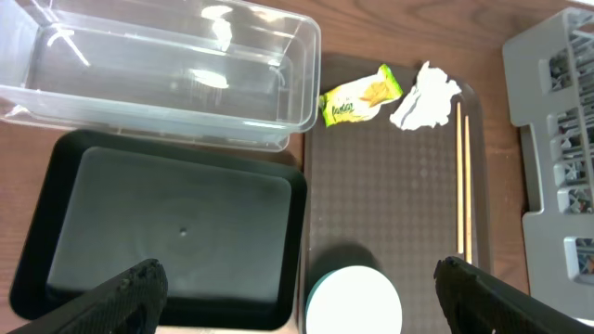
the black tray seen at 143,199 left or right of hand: left
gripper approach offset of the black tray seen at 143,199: 22.4 cm
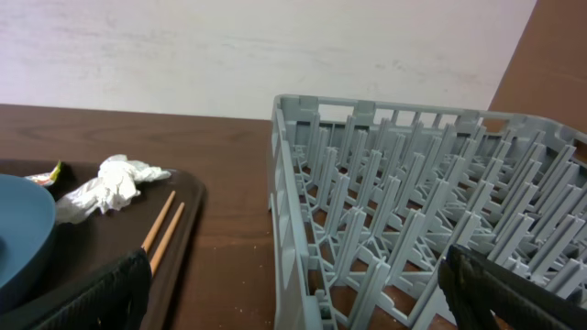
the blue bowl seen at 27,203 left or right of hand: left
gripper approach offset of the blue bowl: 17.1 cm
